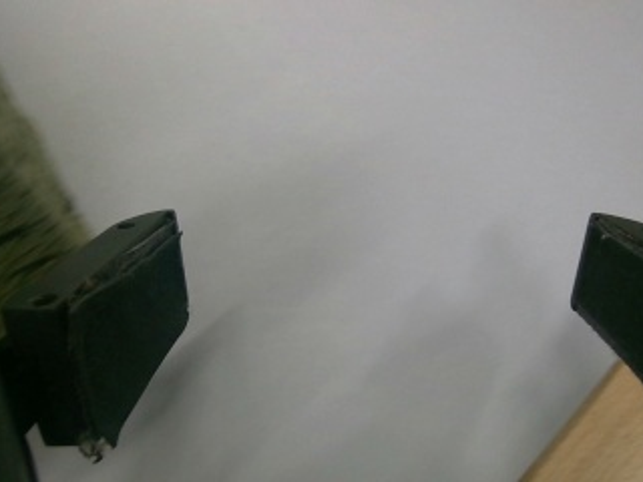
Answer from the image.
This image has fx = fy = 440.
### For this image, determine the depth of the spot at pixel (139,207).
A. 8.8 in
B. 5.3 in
B.

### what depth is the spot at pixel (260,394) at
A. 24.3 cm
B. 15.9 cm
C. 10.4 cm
C.

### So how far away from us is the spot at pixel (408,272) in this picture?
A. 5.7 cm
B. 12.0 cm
B.

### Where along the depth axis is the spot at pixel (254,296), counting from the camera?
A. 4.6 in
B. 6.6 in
A.

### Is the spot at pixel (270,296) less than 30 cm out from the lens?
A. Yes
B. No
A.

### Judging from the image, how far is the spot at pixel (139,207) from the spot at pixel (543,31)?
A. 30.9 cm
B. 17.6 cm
B.

